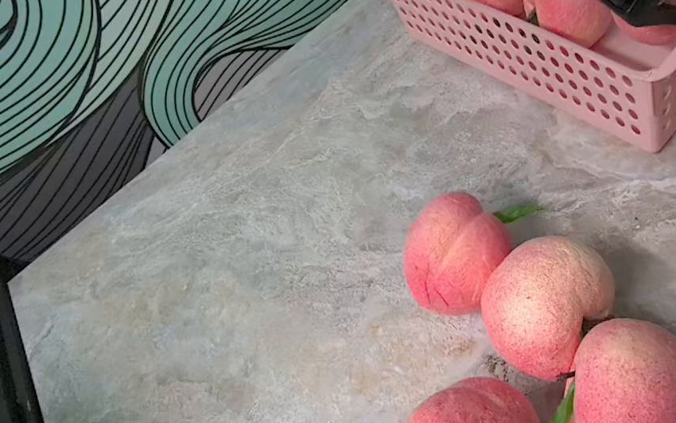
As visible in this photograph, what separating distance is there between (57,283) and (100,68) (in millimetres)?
212

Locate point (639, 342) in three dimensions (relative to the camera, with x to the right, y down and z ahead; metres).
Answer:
(0.142, 0.058, 0.225)

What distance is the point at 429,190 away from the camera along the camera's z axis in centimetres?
45.4

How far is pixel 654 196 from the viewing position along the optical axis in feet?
1.101

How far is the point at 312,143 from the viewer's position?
568 millimetres

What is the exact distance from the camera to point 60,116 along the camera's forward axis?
2.286 feet

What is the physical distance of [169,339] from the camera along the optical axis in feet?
1.685

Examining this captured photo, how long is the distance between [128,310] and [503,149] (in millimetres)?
362

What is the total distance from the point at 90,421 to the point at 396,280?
27.0cm

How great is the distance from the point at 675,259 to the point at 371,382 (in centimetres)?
22.4

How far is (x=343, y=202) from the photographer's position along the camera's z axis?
49.9cm

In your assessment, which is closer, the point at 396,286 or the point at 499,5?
the point at 396,286

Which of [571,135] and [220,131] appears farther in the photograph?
[220,131]

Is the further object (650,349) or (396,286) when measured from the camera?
(396,286)

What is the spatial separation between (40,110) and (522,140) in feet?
1.654

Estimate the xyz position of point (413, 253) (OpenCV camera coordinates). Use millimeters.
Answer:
(48, 24, 336)

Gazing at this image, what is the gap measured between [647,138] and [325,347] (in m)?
0.278

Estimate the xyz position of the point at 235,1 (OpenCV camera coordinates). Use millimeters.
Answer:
(-102, -221, 706)

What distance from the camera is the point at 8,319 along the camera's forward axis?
0.647 m

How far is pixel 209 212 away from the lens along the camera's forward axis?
587 millimetres

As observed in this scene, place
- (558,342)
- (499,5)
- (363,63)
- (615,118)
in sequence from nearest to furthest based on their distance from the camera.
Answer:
(558,342) < (615,118) < (499,5) < (363,63)

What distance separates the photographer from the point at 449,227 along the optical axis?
0.329 metres

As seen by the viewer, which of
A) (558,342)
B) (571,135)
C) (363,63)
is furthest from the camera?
(363,63)
